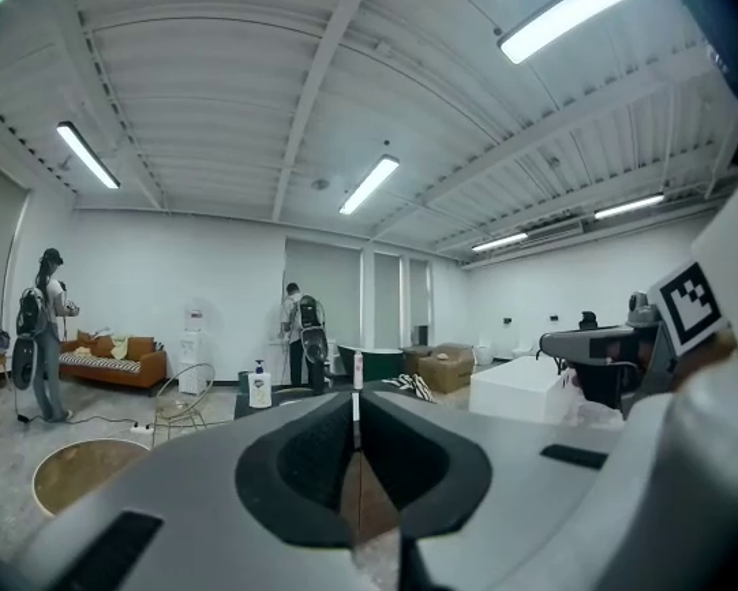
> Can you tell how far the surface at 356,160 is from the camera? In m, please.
2.029
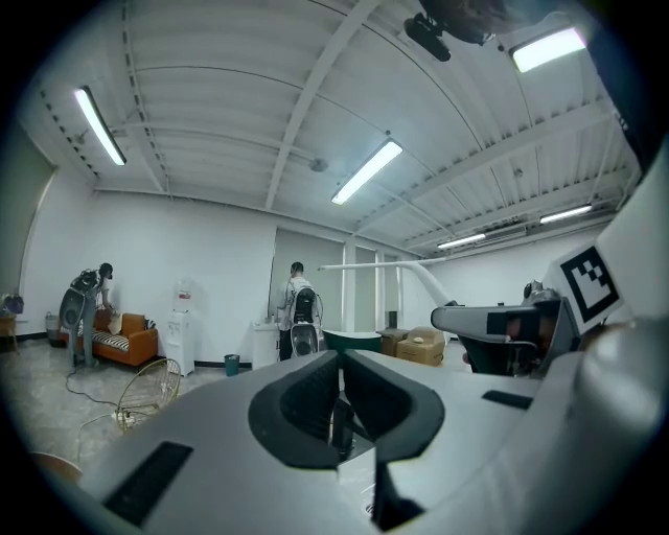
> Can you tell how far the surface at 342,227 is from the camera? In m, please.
3.214
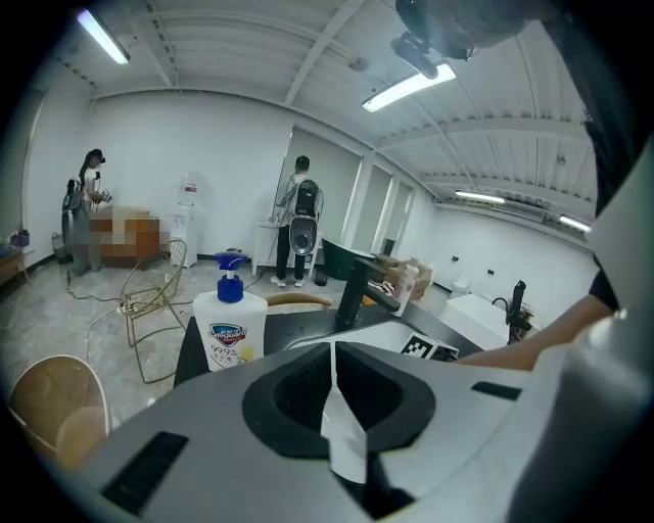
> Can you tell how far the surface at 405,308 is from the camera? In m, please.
0.578
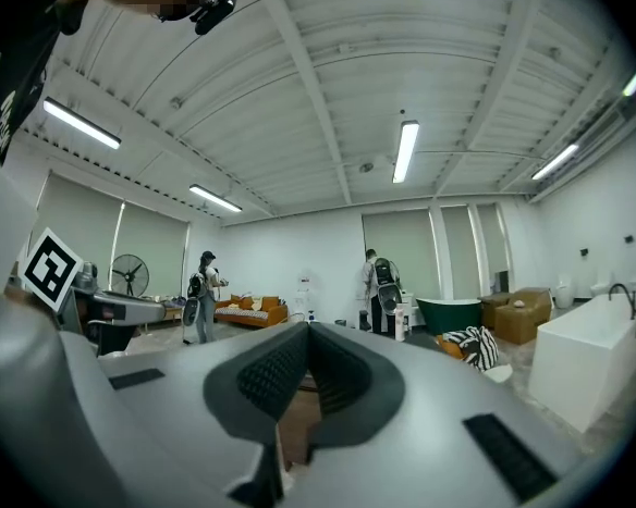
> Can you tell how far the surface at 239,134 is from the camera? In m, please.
1.606
